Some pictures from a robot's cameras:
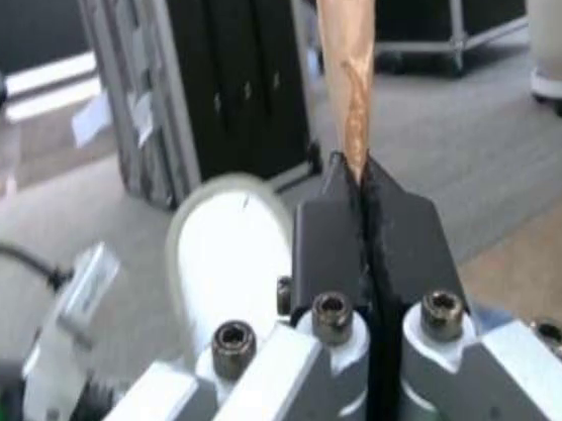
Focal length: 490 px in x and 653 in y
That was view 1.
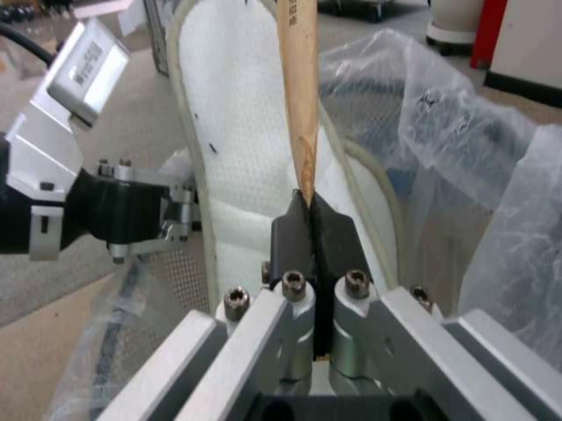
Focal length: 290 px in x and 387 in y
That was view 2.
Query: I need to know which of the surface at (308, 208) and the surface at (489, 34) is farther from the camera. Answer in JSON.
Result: {"estimate": "surface at (489, 34)"}
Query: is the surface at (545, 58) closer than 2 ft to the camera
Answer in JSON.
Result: {"estimate": false}
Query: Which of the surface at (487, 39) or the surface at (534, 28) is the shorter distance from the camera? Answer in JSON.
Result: {"estimate": "surface at (534, 28)"}
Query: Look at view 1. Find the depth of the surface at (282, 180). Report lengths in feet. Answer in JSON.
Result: {"estimate_ft": 5.7}
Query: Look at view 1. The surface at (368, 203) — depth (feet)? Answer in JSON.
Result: {"estimate_ft": 0.4}
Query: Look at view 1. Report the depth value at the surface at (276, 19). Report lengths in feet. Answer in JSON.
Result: {"estimate_ft": 5.3}
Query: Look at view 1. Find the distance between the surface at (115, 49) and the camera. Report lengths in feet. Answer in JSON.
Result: {"estimate_ft": 6.1}
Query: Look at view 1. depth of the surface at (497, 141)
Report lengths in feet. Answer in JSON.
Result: {"estimate_ft": 5.4}
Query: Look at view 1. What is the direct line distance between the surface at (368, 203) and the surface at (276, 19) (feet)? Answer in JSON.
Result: {"estimate_ft": 5.1}
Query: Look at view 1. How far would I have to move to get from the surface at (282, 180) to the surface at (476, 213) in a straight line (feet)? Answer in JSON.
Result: {"estimate_ft": 2.3}
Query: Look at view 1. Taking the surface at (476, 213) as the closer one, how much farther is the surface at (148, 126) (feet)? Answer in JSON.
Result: {"estimate_ft": 1.6}
